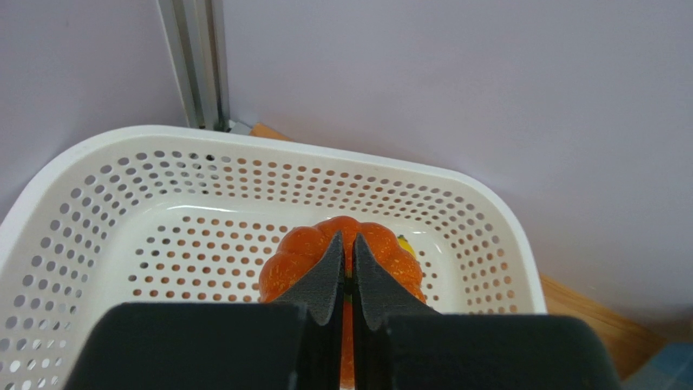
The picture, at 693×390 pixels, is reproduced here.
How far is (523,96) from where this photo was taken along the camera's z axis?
0.231 meters

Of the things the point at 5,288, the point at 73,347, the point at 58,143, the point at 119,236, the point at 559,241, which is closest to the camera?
the point at 5,288

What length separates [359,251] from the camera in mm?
122

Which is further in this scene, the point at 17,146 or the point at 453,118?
the point at 453,118

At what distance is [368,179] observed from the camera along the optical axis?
0.292 meters

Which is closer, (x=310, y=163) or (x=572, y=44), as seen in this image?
(x=572, y=44)

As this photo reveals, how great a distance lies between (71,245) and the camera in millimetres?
230

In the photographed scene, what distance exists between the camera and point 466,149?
0.940 ft

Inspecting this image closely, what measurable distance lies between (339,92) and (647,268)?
0.318 m

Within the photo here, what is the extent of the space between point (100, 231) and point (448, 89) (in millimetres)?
274

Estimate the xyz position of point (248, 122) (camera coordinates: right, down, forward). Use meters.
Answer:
(-0.111, -0.082, 0.376)

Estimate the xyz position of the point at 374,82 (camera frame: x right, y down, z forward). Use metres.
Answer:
(0.018, -0.089, 0.271)

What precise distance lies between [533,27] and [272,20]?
178 mm

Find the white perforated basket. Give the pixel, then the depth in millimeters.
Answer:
(82, 187), 224 millimeters

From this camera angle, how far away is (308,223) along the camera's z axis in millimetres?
329

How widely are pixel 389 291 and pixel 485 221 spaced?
0.801ft

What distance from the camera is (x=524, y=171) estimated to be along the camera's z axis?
0.283m

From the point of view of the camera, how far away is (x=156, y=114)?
29.6 centimetres
